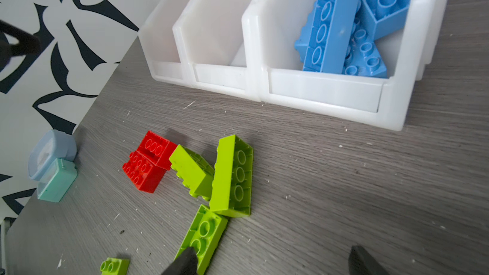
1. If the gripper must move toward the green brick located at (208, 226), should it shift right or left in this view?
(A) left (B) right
A
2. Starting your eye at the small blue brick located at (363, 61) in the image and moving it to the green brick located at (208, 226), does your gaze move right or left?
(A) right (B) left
B
